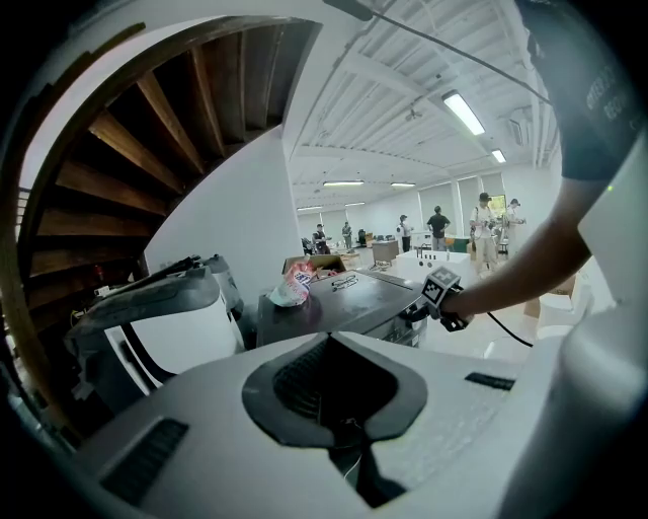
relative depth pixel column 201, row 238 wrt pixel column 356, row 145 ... -1.16 m
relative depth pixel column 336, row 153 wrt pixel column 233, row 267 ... 1.01 m
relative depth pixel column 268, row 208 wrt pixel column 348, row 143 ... -0.74 m
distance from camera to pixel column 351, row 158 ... 2.70 m
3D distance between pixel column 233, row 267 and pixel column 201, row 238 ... 0.44 m
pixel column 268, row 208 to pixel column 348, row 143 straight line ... 1.98 m
